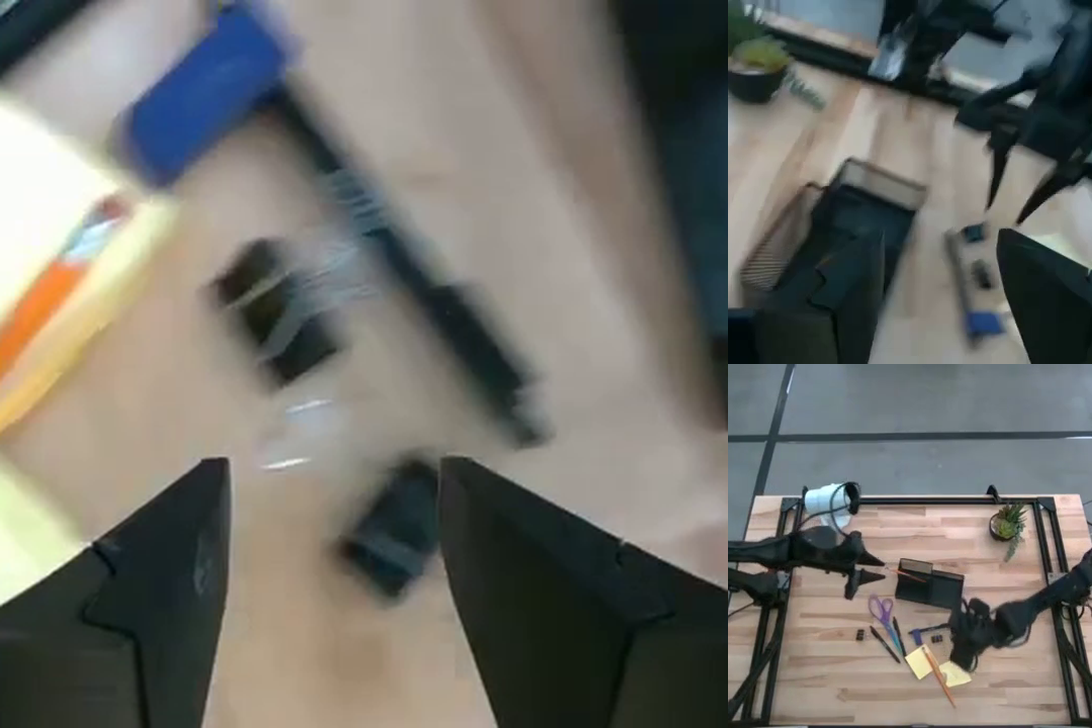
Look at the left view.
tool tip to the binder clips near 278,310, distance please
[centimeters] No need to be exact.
7 centimeters
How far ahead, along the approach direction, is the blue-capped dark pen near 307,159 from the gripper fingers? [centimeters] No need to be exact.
9 centimeters
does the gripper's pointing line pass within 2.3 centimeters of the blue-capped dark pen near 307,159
No
